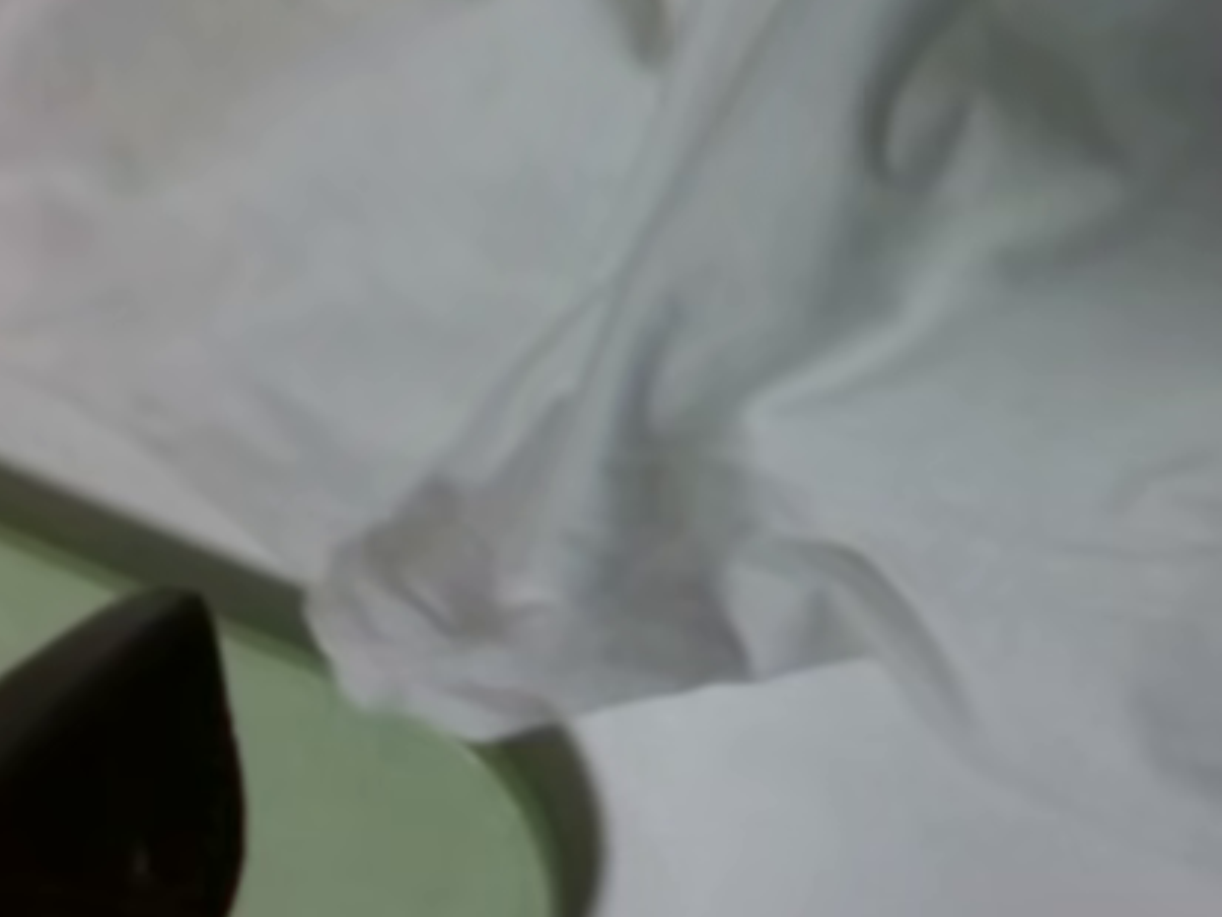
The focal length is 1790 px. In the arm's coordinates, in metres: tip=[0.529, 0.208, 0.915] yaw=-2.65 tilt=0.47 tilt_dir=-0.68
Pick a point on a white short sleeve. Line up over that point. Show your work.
White short sleeve: at (809, 291)
Going straight down, the gripper lands at: (1095, 486)
Offset right in the picture: about -0.042 m
Offset up in the picture: about 0.030 m
Picture right, in the arm's axes = (cos(yaw), sin(yaw)) = (cos(-2.65), sin(-2.65)) = (-0.882, -0.472)
Picture up, in the arm's axes = (-sin(yaw), cos(yaw)) = (0.472, -0.882)
Move = offset right * picture right + offset up * picture up = -0.042 * (-0.882, -0.472) + 0.030 * (0.472, -0.882) = (0.051, -0.007) m
Goal = tip + move = (0.529, 0.208) + (0.051, -0.007) = (0.580, 0.201) m
Distance to move = sqrt(0.051^2 + (-0.007)^2) = 0.051 m
Lined up before moving (within 0.02 m)? 0.051 >= 0.02, so no
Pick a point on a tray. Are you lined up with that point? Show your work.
Tray: at (365, 862)
Going straight down, the gripper lands at: (1095, 486)
Offset right in the picture: about -0.126 m
Offset up in the picture: about -0.065 m
Picture right, in the arm's axes = (cos(yaw), sin(yaw)) = (cos(-2.65), sin(-2.65)) = (-0.882, -0.472)
Picture up, in the arm's axes = (-sin(yaw), cos(yaw)) = (0.472, -0.882)
Move = offset right * picture right + offset up * picture up = -0.126 * (-0.882, -0.472) + (-0.065) * (0.472, -0.882) = (0.080, 0.117) m
Goal = tip + move = (0.529, 0.208) + (0.080, 0.117) = (0.609, 0.325) m
Distance to move = sqrt(0.080^2 + 0.117^2) = 0.142 m
Lined up (within 0.02 m)? 0.142 >= 0.02, so no
